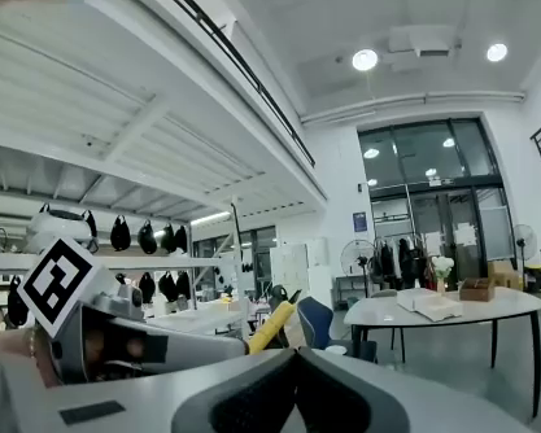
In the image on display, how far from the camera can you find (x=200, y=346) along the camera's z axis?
120mm

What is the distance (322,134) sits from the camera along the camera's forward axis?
5138 millimetres

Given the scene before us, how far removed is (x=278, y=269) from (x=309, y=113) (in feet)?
13.866

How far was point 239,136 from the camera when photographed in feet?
6.518

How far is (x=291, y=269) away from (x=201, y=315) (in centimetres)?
308.8

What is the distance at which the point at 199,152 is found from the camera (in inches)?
101.48

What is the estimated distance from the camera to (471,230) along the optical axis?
315.4cm

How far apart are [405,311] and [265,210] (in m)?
4.561

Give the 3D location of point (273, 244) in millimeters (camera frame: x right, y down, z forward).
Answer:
(63, 767, 5393)

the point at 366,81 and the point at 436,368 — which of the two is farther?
the point at 366,81

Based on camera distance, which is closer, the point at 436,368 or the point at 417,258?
the point at 436,368

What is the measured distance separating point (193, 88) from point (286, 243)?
4.067m

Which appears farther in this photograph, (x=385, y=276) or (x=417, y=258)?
(x=385, y=276)

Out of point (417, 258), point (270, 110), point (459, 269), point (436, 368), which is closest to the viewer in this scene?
point (436, 368)

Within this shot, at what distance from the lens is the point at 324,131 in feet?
16.808

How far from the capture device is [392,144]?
455.7 cm

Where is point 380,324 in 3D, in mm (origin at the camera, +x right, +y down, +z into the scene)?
(552, 538, 787)

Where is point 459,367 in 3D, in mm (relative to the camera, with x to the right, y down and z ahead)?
(1631, 1264, 891)

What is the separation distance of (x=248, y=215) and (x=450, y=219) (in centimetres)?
523.3

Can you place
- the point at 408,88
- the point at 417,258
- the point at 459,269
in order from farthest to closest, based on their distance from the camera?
the point at 408,88 → the point at 459,269 → the point at 417,258

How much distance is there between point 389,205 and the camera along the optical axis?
4.269 meters

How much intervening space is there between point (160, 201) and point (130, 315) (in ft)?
4.443

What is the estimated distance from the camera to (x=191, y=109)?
157.9 centimetres
